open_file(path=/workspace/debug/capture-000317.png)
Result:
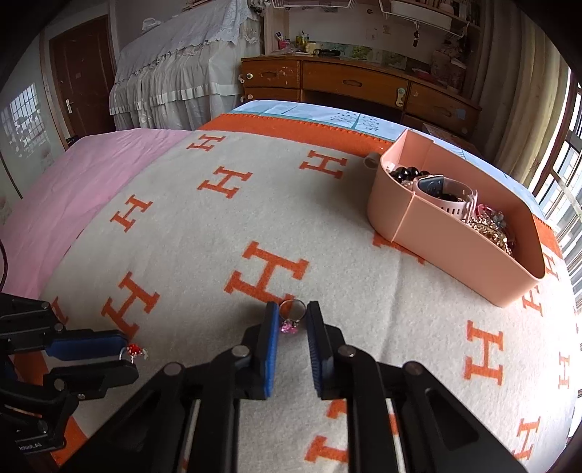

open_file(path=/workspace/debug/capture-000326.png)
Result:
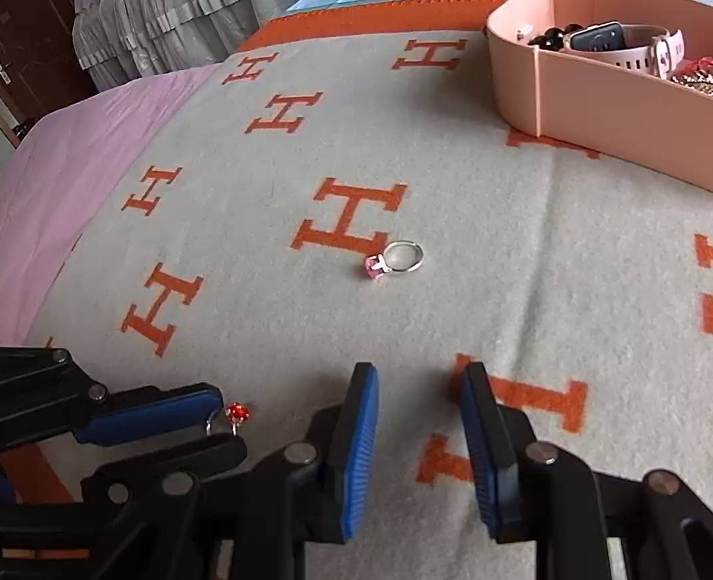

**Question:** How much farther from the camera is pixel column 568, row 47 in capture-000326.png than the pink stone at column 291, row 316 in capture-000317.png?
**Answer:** 35 millimetres.

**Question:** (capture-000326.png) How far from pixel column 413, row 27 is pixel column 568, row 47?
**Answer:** Approximately 151 millimetres.

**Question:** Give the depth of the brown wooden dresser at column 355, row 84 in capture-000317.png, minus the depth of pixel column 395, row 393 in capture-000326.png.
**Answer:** 606 millimetres.

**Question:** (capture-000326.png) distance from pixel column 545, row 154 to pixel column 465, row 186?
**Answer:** Approximately 41 millimetres.

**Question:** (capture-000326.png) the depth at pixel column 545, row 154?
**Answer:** Approximately 164 millimetres.

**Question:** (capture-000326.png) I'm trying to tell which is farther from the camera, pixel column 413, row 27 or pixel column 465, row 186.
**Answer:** Pixel column 413, row 27.

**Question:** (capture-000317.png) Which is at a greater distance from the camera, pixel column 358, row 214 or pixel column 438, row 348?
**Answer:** Pixel column 358, row 214.

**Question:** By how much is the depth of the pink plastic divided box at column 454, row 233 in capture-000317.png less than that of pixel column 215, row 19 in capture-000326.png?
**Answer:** 1030 millimetres.

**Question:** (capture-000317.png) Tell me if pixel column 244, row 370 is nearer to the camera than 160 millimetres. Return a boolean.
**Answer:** True

